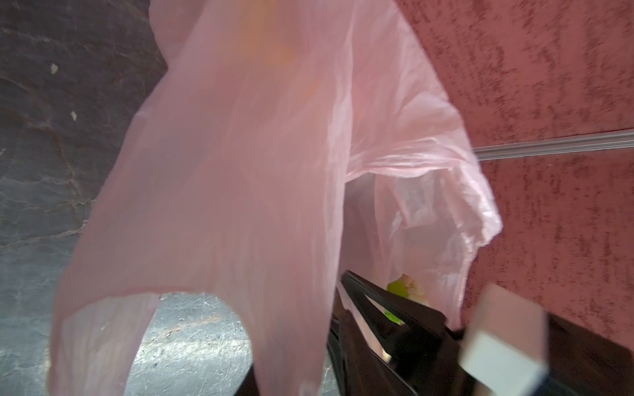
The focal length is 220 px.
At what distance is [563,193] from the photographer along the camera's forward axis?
24.55 inches

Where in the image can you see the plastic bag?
(239,171)

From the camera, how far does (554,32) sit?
401 millimetres

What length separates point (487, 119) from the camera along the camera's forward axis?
2.114 ft

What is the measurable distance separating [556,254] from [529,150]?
0.969 ft

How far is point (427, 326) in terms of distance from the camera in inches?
6.43

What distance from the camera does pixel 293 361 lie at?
8.3 cm

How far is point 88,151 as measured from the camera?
163 mm

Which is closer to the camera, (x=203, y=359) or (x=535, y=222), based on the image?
(x=203, y=359)

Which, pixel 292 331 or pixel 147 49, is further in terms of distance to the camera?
pixel 147 49

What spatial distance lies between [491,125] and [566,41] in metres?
0.278

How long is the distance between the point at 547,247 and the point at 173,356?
34.55 inches

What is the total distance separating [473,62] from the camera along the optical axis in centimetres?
49.3

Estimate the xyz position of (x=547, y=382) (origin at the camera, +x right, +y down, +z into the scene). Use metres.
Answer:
(0.085, 0.063, 0.081)

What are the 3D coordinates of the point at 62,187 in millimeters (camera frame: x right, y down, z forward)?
(-177, -6, 155)

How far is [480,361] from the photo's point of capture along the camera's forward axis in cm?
9.4

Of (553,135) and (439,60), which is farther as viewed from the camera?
(553,135)

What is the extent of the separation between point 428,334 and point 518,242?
72.4 cm
